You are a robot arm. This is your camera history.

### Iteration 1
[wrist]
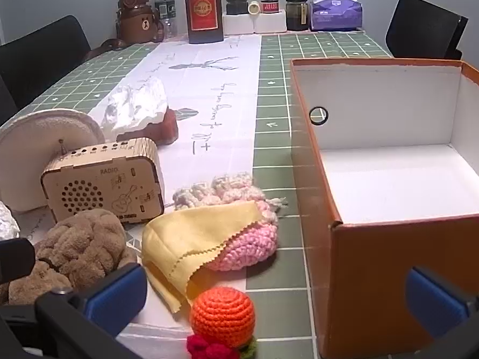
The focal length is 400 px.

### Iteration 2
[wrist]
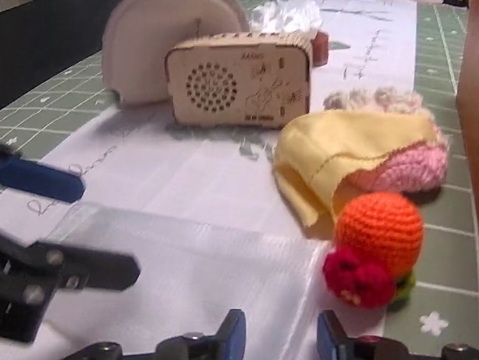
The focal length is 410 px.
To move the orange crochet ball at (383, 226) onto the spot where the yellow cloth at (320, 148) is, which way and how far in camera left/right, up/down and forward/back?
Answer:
left by 20 millimeters / up by 46 millimeters / forward by 69 millimeters
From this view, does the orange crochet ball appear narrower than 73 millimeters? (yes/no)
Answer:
yes
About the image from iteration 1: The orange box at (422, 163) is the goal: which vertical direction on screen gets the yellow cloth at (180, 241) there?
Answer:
up
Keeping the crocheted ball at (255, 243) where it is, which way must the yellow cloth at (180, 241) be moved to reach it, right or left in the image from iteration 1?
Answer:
right
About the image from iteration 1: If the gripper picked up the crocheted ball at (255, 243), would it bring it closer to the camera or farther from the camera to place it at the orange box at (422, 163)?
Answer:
farther
